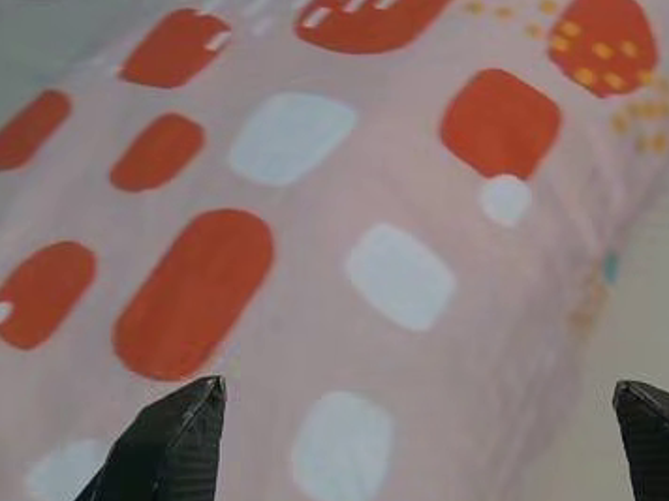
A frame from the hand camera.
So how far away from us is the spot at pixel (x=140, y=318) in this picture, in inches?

Approximately 11 inches.

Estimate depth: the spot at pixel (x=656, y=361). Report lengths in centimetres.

Approximately 39 centimetres.

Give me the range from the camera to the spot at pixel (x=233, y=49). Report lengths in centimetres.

Approximately 37 centimetres.

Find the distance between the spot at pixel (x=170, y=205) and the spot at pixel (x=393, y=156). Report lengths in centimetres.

Approximately 9 centimetres.

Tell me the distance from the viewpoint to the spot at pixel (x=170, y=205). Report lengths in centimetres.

Approximately 31 centimetres.

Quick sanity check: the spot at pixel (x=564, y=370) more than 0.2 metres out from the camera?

Yes.

